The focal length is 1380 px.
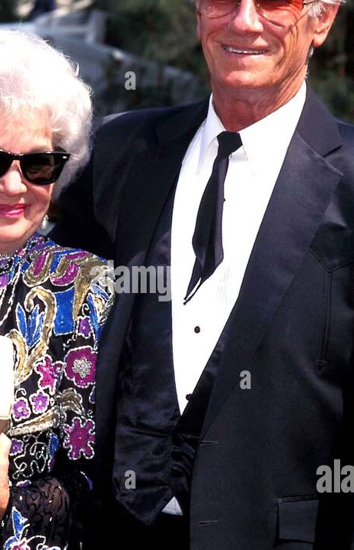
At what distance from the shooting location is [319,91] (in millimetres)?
11708

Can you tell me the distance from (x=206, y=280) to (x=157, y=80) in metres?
9.72

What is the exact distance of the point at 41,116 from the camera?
2838mm

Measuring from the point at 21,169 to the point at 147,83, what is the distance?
9.77m

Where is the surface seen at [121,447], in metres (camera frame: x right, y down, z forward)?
(-0.11, 0.36, 2.82)

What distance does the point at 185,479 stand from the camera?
2.78 metres

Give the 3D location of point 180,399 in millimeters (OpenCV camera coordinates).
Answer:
(6, 255, 2820)

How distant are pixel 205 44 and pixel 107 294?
582 mm

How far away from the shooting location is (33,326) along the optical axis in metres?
2.86

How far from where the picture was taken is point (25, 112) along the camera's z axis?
282 cm

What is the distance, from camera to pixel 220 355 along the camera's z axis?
2.81m

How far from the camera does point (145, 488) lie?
2802 mm

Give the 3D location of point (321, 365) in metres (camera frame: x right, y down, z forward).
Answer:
(0.29, 0.18, 2.80)

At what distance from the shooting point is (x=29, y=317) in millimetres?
2871

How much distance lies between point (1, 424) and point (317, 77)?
31.9 feet

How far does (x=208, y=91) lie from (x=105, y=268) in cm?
897

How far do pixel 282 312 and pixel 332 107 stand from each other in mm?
9103

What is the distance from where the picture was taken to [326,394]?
2802 mm
